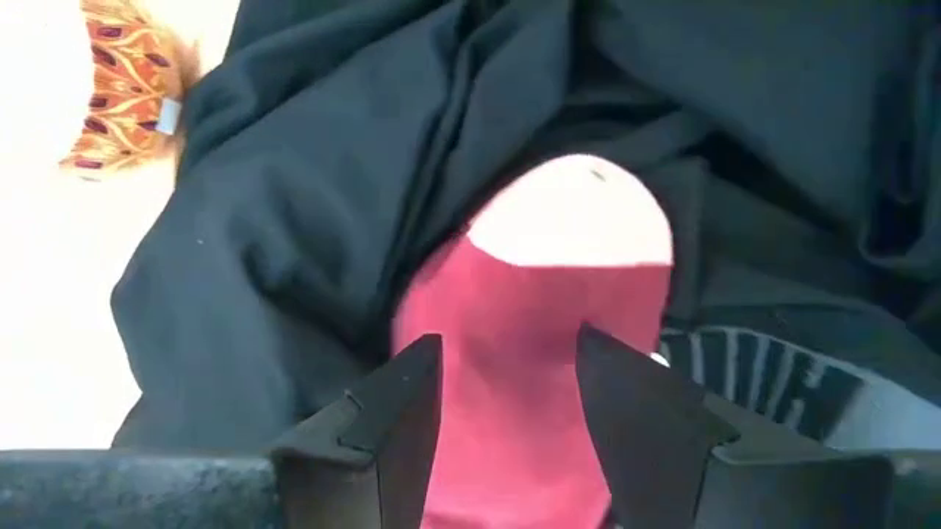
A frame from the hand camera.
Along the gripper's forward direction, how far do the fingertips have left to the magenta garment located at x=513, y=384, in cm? About 0.7cm, forward only.
